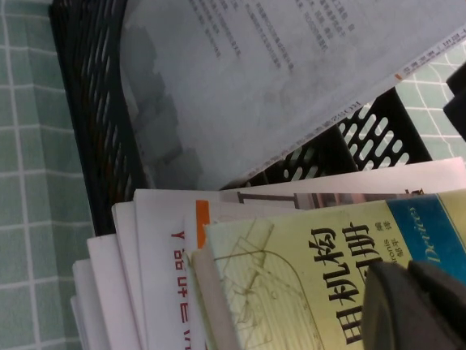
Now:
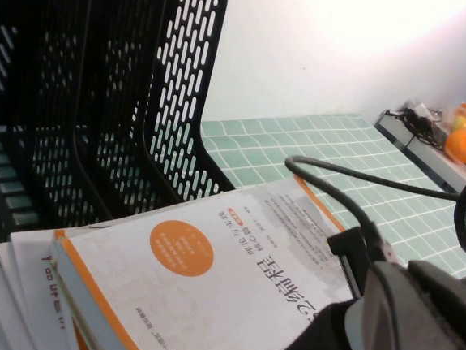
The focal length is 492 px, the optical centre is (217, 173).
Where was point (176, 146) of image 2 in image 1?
hidden
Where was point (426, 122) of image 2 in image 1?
out of view
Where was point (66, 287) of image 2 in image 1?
[202, 298]
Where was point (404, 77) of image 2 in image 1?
out of view
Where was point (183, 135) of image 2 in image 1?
hidden
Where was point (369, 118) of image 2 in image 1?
out of view
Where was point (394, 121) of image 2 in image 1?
out of view
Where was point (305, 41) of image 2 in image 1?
out of view
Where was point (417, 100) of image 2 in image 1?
out of view
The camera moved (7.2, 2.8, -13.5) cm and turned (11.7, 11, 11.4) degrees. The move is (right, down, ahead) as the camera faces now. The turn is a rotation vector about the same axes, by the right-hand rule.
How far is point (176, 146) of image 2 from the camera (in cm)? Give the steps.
In image 1: hidden, so can't triangulate
Estimated depth ≈ 63.3 cm
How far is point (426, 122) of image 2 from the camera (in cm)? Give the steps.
In image 1: out of view, so can't triangulate
Estimated depth ≈ 122.6 cm
